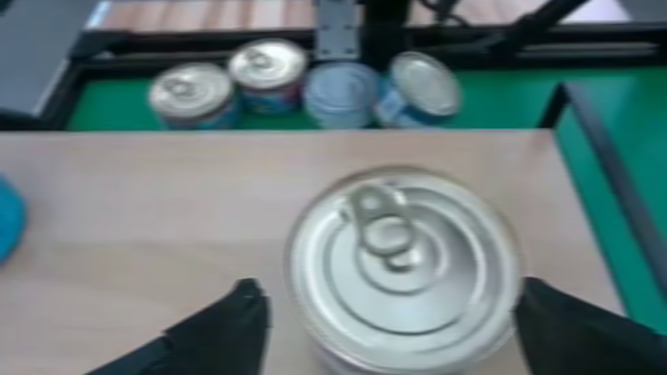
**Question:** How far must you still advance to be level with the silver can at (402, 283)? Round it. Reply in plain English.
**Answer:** 4 cm in the pointing direction.

